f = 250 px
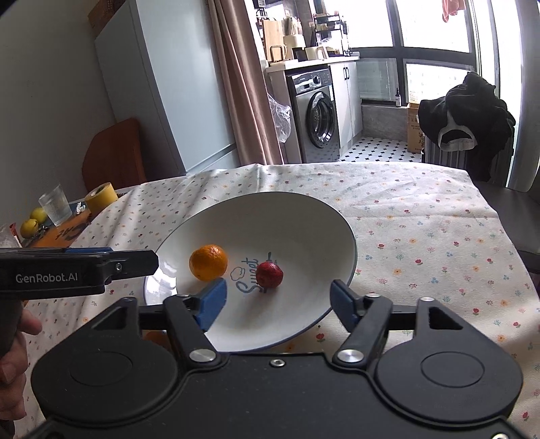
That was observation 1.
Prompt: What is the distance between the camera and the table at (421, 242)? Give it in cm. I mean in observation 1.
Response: 24.0 centimetres.

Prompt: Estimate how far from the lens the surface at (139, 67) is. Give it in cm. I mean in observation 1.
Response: 76.5 centimetres.

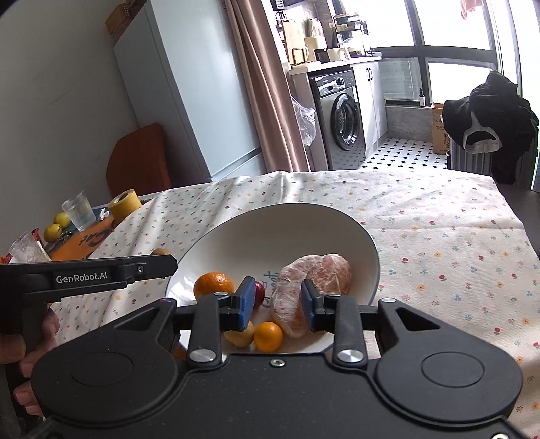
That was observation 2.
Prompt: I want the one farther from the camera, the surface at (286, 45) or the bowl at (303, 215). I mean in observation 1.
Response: The surface at (286, 45).

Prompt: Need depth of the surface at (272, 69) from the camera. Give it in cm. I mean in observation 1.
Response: 131.5 centimetres.

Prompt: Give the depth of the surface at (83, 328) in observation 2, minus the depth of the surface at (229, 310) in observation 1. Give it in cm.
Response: 3.6 centimetres.

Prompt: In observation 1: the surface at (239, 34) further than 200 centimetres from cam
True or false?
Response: False.

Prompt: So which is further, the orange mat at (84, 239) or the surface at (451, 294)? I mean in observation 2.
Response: The orange mat at (84, 239).

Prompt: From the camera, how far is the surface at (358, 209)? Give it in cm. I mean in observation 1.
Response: 31.1 centimetres.

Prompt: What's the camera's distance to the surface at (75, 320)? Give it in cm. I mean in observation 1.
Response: 23.1 centimetres.

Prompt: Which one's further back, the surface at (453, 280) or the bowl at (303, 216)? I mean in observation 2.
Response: The bowl at (303, 216).

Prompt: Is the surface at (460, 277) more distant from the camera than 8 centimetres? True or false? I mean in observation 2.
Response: True.

